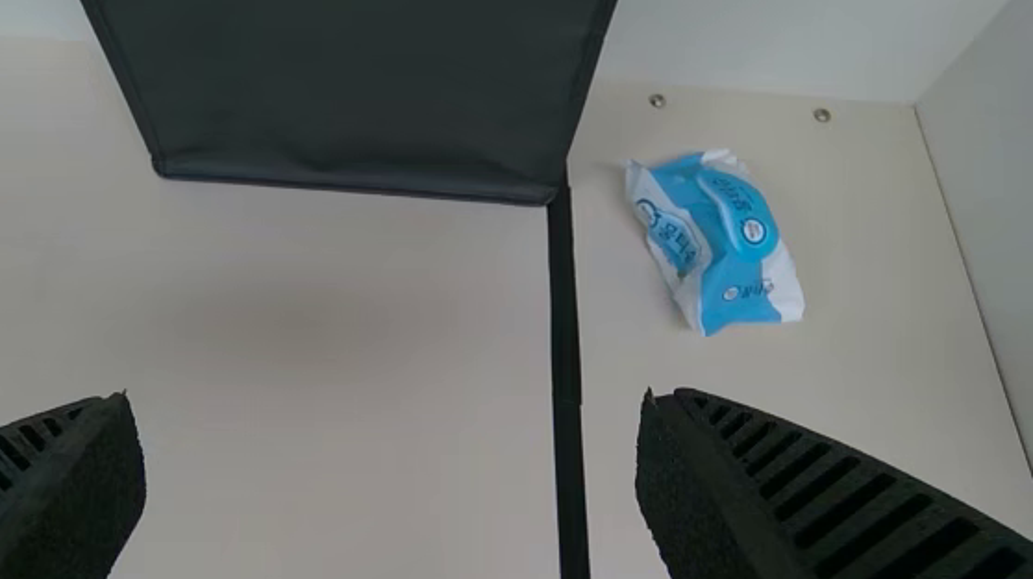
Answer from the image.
> how wide the blue-and-white packet at pixel (x=715, y=241) is?
About 82 mm.
> Quick one: depth of the black strip at pixel (x=569, y=459)?
About 455 mm.
> I'm curious how long the blue-and-white packet at pixel (x=715, y=241) is.
About 131 mm.
